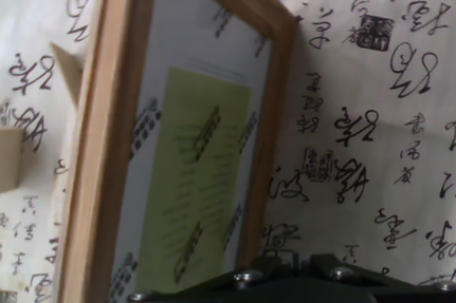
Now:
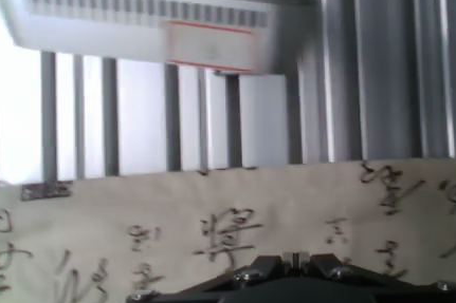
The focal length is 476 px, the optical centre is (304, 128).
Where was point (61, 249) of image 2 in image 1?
out of view
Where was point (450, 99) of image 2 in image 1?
out of view
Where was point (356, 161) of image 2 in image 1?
out of view
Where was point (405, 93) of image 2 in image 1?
out of view
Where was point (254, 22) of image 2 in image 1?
out of view
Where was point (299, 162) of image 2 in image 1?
out of view
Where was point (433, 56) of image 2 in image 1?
out of view
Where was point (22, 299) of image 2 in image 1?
out of view
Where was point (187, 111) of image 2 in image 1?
out of view
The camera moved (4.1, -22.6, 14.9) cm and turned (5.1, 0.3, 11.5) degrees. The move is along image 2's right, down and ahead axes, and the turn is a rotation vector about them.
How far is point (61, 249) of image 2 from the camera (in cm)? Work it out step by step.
In image 1: out of view, so can't triangulate
Estimated depth ≈ 30.4 cm
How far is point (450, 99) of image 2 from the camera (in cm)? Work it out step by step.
In image 1: out of view, so can't triangulate
Estimated depth ≈ 31.6 cm
